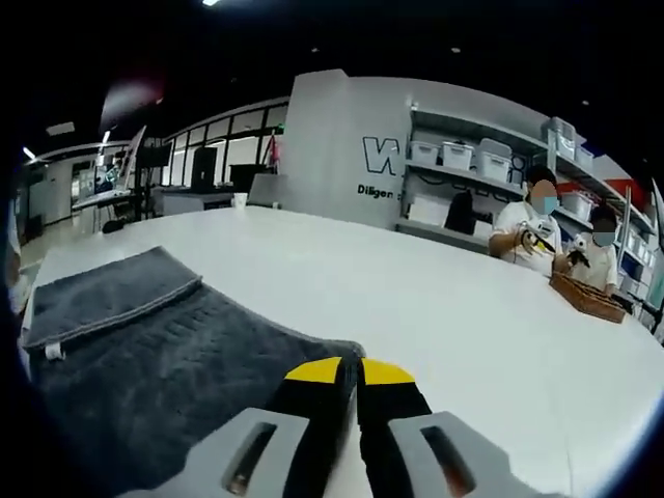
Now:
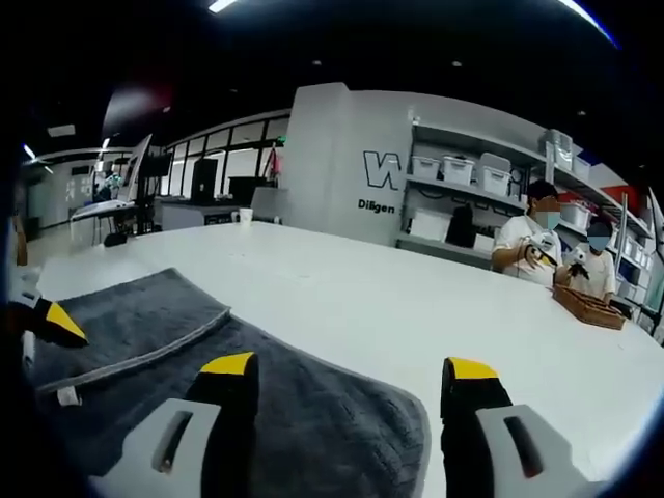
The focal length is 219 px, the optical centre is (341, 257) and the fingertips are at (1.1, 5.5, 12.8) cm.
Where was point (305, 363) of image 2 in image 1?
[258, 327]
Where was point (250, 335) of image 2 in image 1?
[214, 301]
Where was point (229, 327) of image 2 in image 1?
[198, 293]
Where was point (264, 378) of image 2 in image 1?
[216, 337]
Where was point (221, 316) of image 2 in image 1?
[191, 283]
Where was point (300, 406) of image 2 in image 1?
[240, 365]
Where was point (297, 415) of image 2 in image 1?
[235, 374]
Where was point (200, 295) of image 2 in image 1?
[179, 267]
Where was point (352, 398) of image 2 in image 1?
[293, 362]
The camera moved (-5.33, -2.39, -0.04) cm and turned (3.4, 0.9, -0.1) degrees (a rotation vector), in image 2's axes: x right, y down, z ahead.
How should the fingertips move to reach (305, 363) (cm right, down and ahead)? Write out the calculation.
Match in image 1: (258, 327)
Lens distortion: too large to triangulate
Depth by eye ≈ 20.0 cm
Right of the camera ≈ -3.6 cm
Down from the camera ≈ 10.7 cm
From the fingertips = (right, down, depth) - fingertips = (-3.6, 10.7, 20.0) - (1.1, 5.5, 12.8) = (-4.7, 5.2, 7.2) cm
Would the fingertips close on that exact spot? no
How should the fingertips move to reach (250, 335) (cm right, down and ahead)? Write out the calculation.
Match in image 1: (214, 301)
Lens distortion: too large to triangulate
Depth by eye ≈ 22.7 cm
Right of the camera ≈ -10.6 cm
Down from the camera ≈ 9.1 cm
From the fingertips = (right, down, depth) - fingertips = (-10.6, 9.1, 22.7) - (1.1, 5.5, 12.8) = (-11.7, 3.6, 9.9) cm
Would the fingertips close on that exact spot? no
